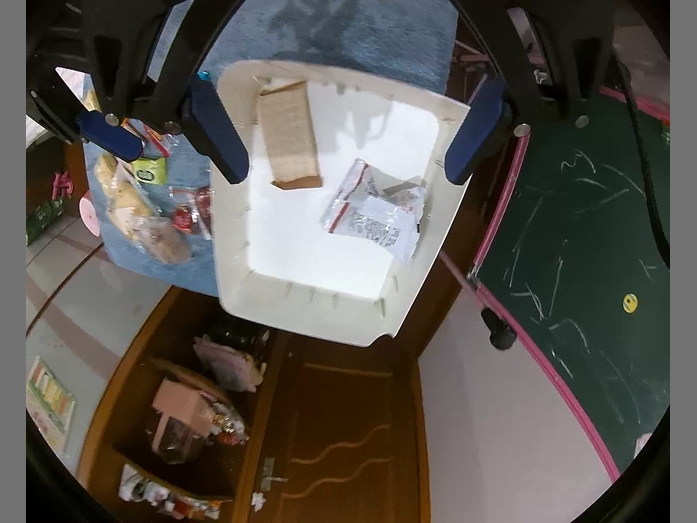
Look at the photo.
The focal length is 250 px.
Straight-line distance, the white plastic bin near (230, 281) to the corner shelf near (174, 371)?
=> 0.641 metres.
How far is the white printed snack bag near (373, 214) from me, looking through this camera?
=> 0.264 metres.
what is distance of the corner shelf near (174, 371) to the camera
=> 0.613 metres.
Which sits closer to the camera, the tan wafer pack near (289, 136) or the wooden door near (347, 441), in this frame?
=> The tan wafer pack.
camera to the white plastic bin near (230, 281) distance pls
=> 0.317 metres.
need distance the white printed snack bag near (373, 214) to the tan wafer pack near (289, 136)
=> 0.133 metres.
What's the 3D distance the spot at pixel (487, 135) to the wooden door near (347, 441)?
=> 1.372 metres.
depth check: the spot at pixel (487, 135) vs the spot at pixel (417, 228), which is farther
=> The spot at pixel (417, 228).
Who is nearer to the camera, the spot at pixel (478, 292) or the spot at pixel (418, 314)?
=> The spot at pixel (478, 292).
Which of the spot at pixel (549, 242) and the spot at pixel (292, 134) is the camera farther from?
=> The spot at pixel (549, 242).
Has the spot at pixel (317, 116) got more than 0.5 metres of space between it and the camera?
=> No.
